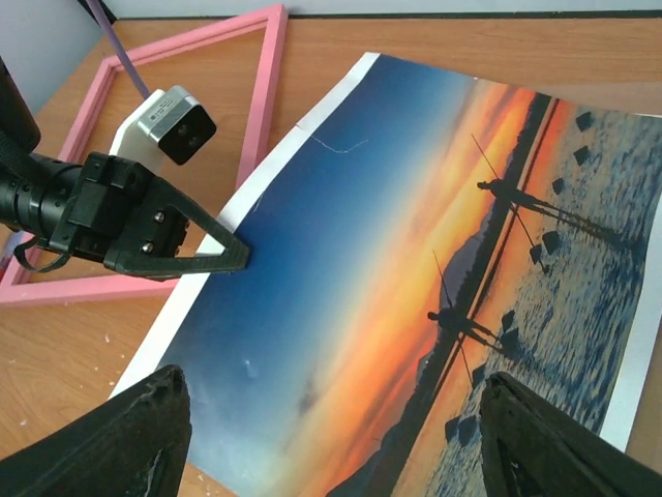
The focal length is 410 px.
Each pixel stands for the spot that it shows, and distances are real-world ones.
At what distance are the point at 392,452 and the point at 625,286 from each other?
0.637ft

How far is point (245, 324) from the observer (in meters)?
0.255

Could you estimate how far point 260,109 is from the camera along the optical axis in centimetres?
49.0

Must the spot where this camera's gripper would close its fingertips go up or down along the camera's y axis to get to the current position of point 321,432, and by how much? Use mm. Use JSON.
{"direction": "down", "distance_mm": 74}

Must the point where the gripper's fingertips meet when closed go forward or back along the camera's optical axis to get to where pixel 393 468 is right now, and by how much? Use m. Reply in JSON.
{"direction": "forward", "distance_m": 0.131}

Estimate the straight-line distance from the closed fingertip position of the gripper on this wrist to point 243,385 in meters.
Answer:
0.164

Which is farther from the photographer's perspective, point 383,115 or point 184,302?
point 383,115

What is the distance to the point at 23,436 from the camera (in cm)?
40.2

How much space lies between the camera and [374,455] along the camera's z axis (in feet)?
0.752

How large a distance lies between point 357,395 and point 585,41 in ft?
1.379

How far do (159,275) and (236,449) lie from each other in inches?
4.54

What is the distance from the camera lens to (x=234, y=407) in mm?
238

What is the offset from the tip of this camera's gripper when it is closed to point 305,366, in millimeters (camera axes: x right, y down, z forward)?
(-17, 40, 149)

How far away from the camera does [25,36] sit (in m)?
0.731

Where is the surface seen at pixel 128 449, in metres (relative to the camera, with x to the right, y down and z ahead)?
(-0.035, 0.035, 0.069)

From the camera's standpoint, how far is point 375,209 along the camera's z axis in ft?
0.943

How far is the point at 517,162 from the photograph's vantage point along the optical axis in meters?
0.311

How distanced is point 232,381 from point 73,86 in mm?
722

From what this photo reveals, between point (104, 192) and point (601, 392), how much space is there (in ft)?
1.077

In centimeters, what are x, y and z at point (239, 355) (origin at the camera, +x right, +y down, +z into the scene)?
(-5.6, 6.7, 24.9)

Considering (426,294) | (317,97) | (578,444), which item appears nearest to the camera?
(578,444)

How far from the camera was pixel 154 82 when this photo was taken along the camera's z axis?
0.633 meters

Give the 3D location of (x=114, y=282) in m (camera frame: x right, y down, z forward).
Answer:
(-0.236, 0.039, 0.439)

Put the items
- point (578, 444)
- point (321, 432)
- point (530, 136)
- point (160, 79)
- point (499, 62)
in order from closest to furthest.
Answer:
1. point (578, 444)
2. point (321, 432)
3. point (530, 136)
4. point (499, 62)
5. point (160, 79)

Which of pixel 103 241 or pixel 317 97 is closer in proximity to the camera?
pixel 103 241

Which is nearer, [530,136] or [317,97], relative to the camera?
[530,136]

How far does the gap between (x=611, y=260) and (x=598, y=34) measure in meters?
0.271
